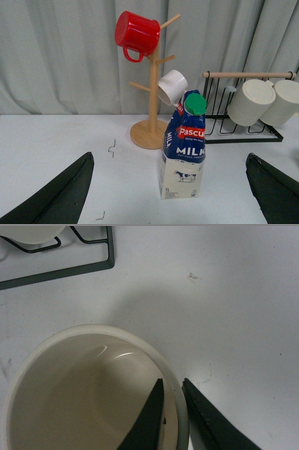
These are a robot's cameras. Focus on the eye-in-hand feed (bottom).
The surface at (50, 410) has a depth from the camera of 0.11 m.
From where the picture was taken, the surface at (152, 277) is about 0.19 m away.
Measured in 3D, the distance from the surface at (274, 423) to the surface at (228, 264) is 0.15 m.
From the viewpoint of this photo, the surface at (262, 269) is 0.17 m away.
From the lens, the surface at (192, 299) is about 0.18 m away.
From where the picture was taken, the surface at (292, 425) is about 0.15 m away.
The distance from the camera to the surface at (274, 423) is 0.15 m.
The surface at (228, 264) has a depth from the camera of 0.18 m.
